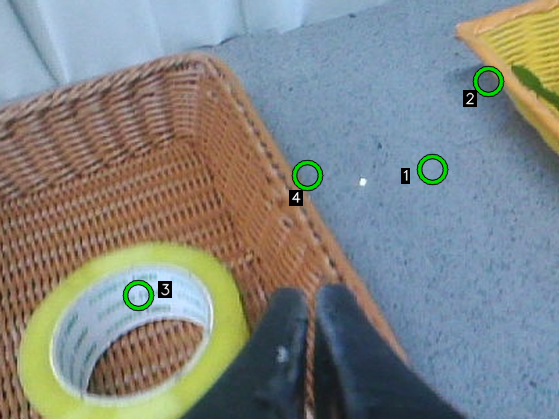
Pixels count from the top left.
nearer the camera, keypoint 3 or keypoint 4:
Keypoint 3.
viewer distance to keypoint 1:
47.1 centimeters.
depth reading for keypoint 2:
53.1 centimeters.
